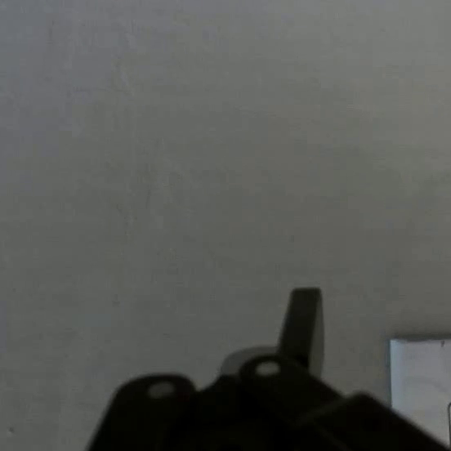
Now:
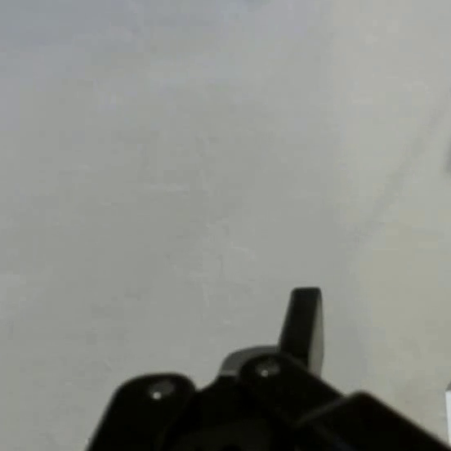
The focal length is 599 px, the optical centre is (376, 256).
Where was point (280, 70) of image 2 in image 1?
out of view
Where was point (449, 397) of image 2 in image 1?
[394, 346]
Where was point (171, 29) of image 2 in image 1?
out of view
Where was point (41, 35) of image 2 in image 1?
out of view
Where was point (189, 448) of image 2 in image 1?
on the gripper
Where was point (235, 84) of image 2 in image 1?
out of view
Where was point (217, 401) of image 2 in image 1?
on the gripper
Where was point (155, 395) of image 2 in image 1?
on the gripper
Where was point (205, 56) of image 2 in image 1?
out of view
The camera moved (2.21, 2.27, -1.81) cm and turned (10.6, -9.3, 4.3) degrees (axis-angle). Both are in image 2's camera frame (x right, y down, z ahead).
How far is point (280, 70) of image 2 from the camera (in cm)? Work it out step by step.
In image 1: out of view, so can't triangulate
Depth by eye ≈ 38.9 cm
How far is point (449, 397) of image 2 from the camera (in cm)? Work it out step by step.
In image 1: (394, 346)
Lens distortion: small
With the camera's turn undone = (394, 346) rotated by (-10.6, 9.3, -4.3) degrees = (508, 462)
Shift in y = 462 - 397 = 65 px
Pixels from centre = 462 - 256 = 206 px
Depth = (focal length * move down - pixels from centre * move ahead) / shift = (599 * 2.27 - 206 * (-1.81)) / 65 = (1359.73 - (-372.86)) / 65 = 1732.59 / 65 = 26.7 cm
